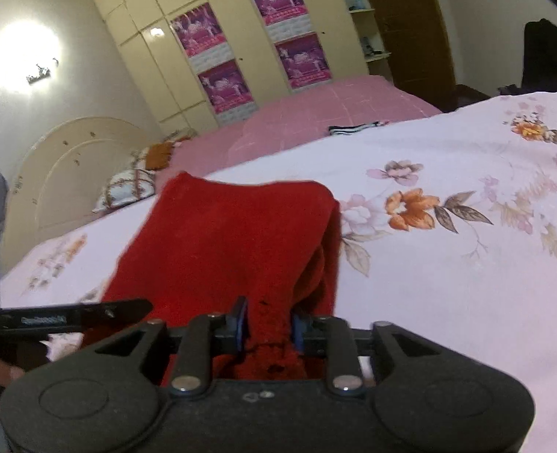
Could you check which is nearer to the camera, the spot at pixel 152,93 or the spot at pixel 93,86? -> the spot at pixel 93,86
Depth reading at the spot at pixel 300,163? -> 0.36 m
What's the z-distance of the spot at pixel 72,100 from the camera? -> 1.42 m
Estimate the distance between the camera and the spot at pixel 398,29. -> 2.09 m
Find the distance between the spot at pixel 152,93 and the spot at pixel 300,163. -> 2.57 m
